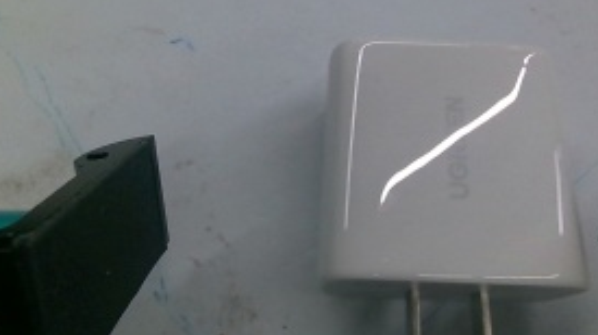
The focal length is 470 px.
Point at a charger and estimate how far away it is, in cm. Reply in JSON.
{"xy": [451, 172], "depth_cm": 8.3}
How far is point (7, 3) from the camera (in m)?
0.128
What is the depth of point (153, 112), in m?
0.117
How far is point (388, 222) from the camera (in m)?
0.080
